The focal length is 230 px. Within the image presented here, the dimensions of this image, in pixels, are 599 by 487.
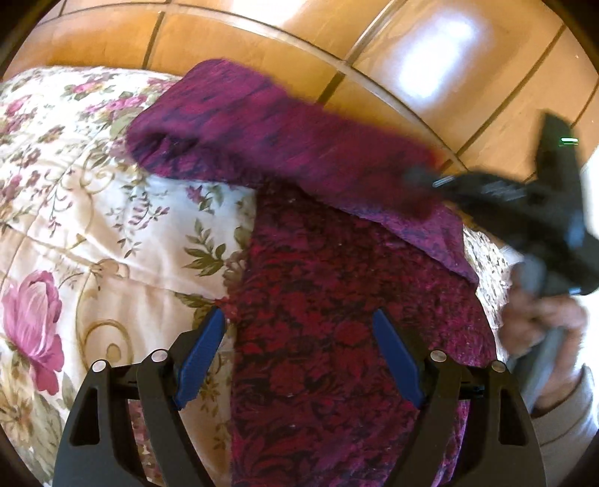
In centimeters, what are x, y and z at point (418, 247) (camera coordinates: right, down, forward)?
(15.3, -0.4, 27.1)

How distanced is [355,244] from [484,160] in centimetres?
65.8

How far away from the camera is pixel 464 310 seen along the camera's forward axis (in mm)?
259

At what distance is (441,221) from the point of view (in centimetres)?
34.5

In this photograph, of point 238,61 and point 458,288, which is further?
point 238,61

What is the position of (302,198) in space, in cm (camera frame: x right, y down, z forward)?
(0.2, -4.6, 20.1)

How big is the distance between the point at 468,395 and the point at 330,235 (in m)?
0.158

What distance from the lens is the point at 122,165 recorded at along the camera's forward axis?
0.151m

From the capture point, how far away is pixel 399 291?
0.200 meters

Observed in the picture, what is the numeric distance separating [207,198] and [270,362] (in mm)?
137

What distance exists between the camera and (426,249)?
0.274 metres

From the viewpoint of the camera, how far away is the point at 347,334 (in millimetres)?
142

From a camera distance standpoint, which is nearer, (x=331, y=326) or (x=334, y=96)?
(x=331, y=326)

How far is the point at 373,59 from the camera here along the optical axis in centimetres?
33.0

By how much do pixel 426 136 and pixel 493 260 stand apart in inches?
22.60

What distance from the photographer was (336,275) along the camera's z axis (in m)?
0.170

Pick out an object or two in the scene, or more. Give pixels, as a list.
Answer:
- floral quilt [75, 209]

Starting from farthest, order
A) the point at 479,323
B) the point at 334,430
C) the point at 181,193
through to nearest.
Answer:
1. the point at 479,323
2. the point at 181,193
3. the point at 334,430
